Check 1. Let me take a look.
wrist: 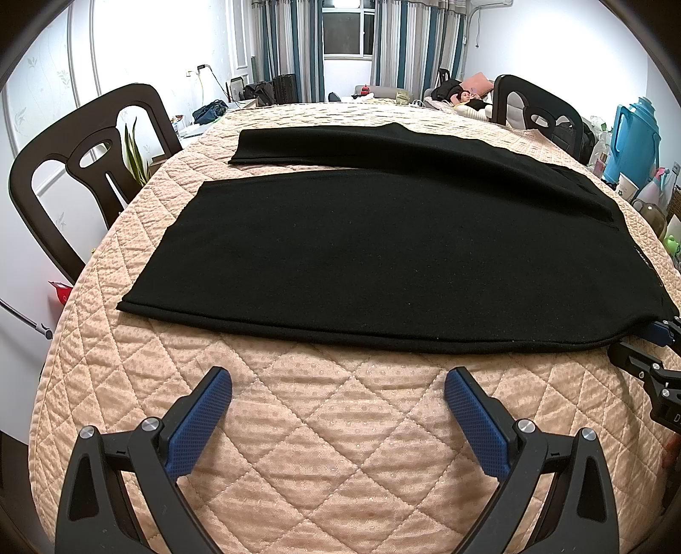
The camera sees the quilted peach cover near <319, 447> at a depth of 10.6 centimetres.
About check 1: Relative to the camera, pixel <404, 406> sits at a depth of 11.8 centimetres.
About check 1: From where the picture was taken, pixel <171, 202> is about 24.2 centimetres away.
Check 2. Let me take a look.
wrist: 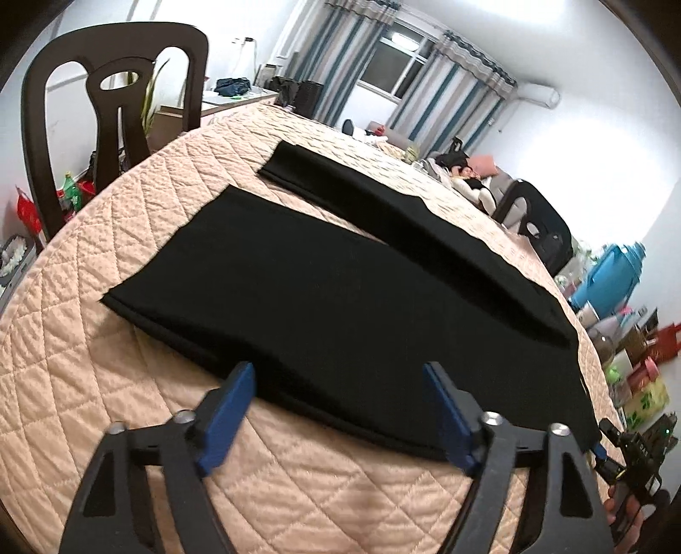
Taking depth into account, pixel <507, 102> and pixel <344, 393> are 503.7 centimetres apart.
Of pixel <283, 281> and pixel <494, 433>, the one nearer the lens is pixel <494, 433>.
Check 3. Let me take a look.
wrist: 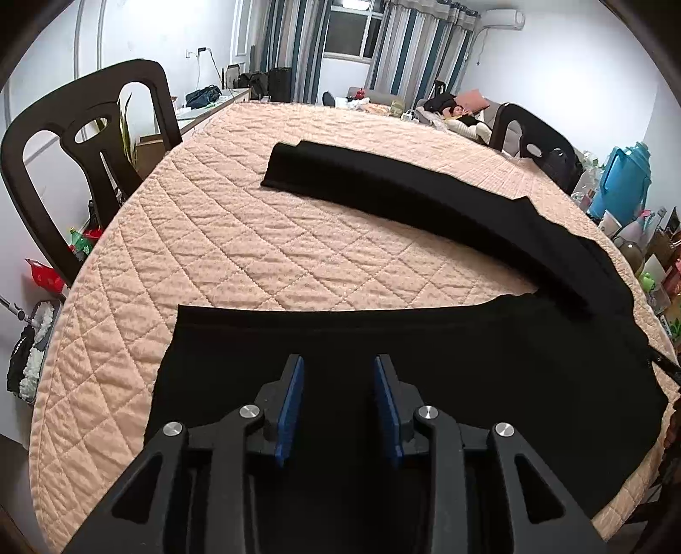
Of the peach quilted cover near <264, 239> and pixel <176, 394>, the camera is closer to pixel <176, 394>.
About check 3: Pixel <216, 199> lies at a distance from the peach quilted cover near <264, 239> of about 7.6 centimetres.
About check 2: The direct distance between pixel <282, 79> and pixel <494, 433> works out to 377.7 centimetres.
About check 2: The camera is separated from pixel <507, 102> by 277.4 centimetres.
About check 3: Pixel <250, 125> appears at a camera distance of 34.8 centimetres.
